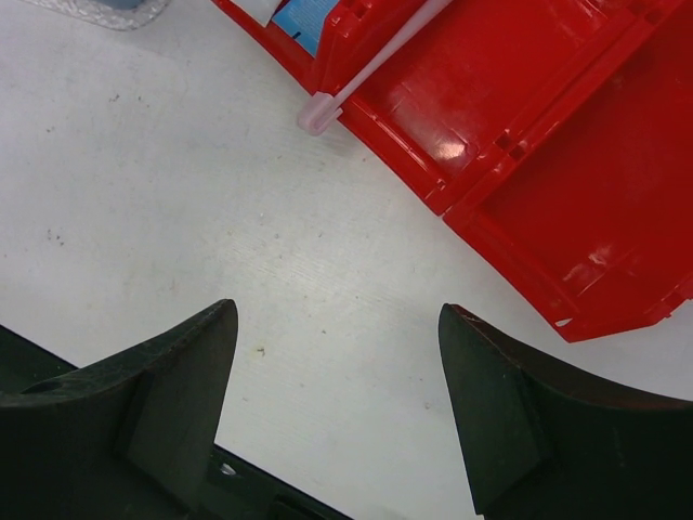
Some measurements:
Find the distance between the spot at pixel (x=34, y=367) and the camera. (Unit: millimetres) 444 mm
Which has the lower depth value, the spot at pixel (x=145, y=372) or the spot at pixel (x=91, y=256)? The spot at pixel (x=145, y=372)
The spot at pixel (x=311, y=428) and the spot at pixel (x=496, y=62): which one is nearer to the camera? The spot at pixel (x=496, y=62)
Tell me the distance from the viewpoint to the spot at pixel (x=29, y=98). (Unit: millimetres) 406 mm
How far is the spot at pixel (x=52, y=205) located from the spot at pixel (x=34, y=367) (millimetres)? 175 mm
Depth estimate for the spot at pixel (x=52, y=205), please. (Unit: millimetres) 414 mm
